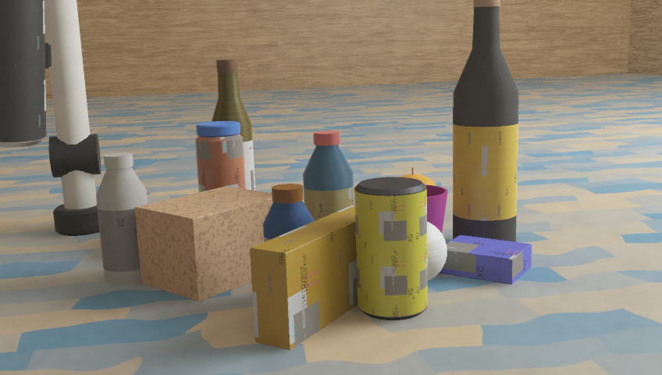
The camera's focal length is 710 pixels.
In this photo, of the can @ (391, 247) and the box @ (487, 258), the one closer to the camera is the can.
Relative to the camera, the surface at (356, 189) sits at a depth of 64.2 centimetres.
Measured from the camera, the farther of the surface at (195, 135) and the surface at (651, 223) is the surface at (195, 135).
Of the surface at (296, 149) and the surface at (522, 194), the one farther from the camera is the surface at (296, 149).
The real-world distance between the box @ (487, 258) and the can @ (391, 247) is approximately 15.6 centimetres.
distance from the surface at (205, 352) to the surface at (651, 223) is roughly 64.6 centimetres
